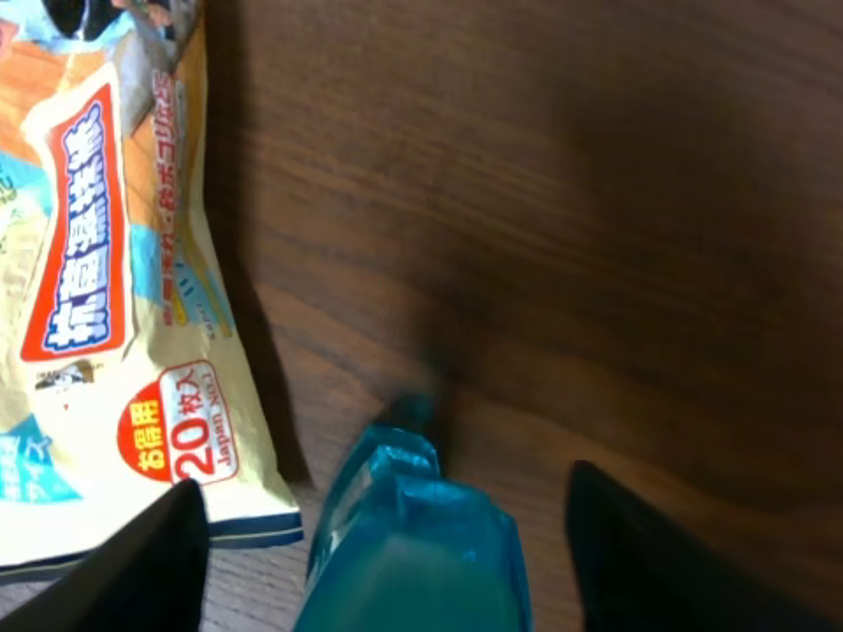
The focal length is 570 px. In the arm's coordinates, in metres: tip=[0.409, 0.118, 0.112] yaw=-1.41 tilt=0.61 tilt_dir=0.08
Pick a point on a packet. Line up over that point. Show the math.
Packet: pixel (71, 392)
Going straight down, the gripper lands at: (356, 467)
Error right in the picture ~ -0.082 m
Error up in the picture ~ 0.022 m
Picture right, in the arm's axes = (cos(yaw), sin(yaw)) = (cos(-1.41), sin(-1.41)) = (0.160, -0.987)
Picture up, in the arm's axes = (-sin(yaw), cos(yaw)) = (0.987, 0.160)
Move = error right * picture right + error up * picture up = -0.082 * (0.160, -0.987) + 0.022 * (0.987, 0.160) = (0.009, 0.084) m
Target = tip + move = (0.409, 0.118) + (0.009, 0.084) = (0.418, 0.202) m
Distance to move = sqrt(0.009**2 + 0.084**2) = 0.084 m
Lined up before moving (within 0.02 m)? 0.084 >= 0.02, so no
